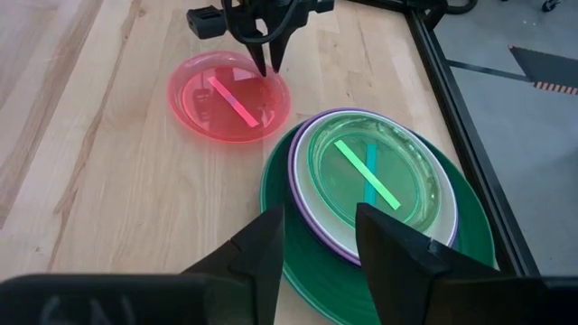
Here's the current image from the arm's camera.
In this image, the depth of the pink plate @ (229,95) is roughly 0.385 meters.
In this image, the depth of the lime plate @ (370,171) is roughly 0.323 meters.
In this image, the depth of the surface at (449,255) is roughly 0.065 meters.
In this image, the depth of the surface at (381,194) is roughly 0.310 meters.
